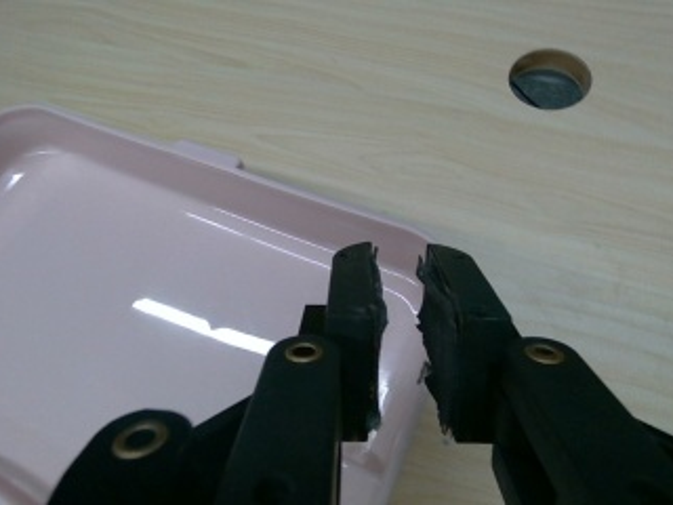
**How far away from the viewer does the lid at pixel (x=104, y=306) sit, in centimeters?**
Roughly 25.7 cm from the viewpoint.

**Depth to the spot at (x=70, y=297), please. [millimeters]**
The depth is 259 mm.

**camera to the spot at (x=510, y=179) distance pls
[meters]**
Its depth is about 0.260 m.

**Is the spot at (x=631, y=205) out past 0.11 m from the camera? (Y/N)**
Y

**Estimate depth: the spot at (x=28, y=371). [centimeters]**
Roughly 24.8 cm from the viewpoint.

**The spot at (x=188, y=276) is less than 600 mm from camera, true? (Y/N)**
Y

